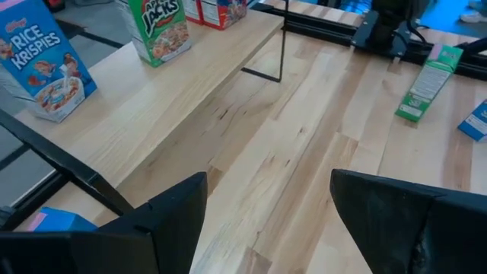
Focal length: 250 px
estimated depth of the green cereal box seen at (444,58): 398 millimeters
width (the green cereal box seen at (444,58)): 40 millimeters
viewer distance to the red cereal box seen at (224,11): 390 millimeters
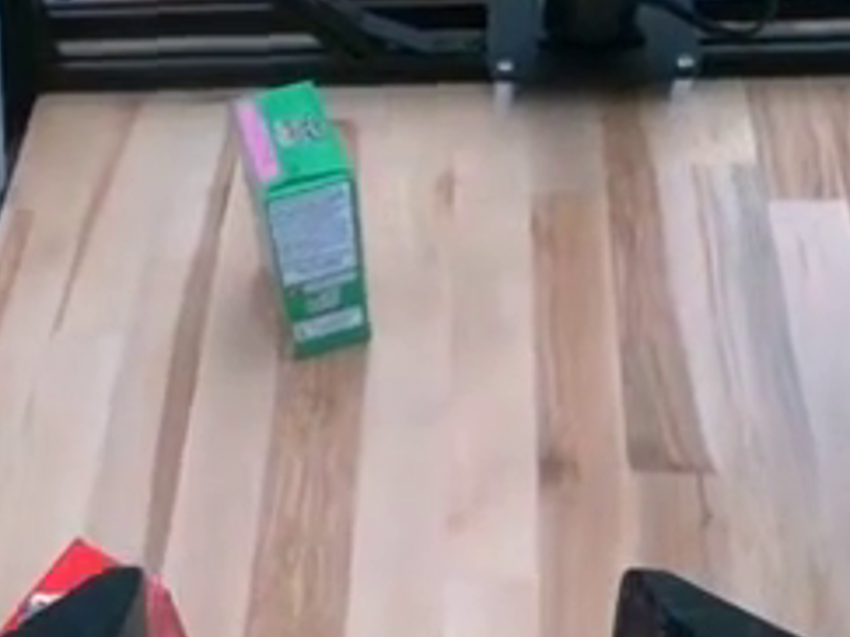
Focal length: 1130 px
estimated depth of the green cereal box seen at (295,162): 527 millimeters
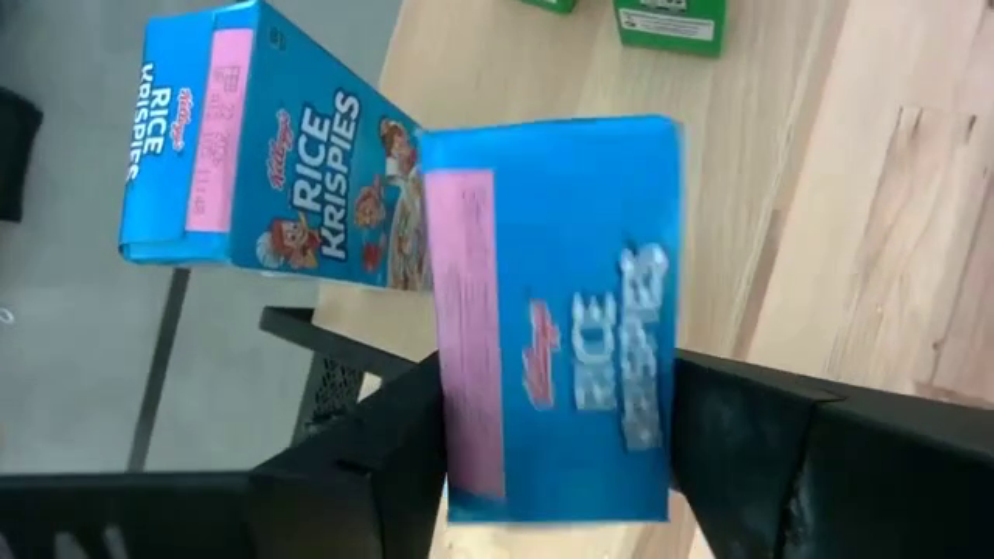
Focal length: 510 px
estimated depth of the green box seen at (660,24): 192 millimeters
